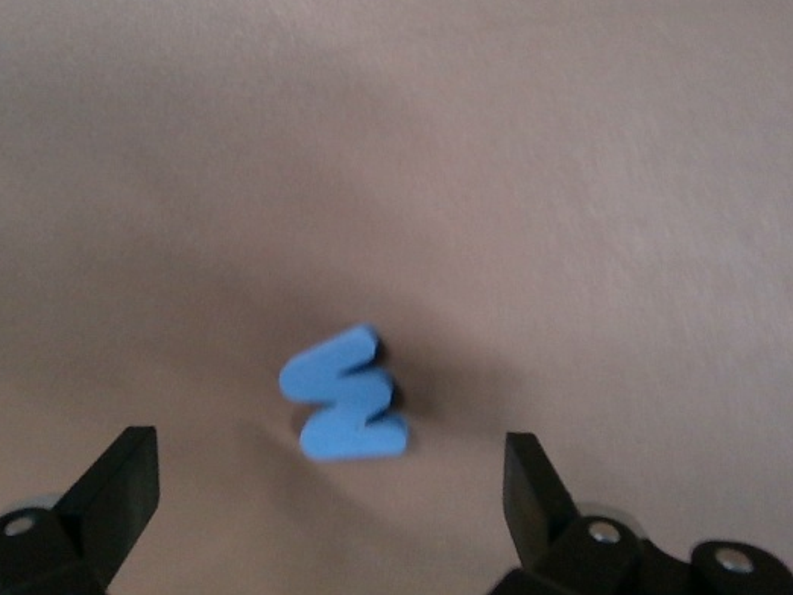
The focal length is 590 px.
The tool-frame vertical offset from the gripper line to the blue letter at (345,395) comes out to fifteen millimetres up.
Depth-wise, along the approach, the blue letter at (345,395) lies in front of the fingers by eleven millimetres.
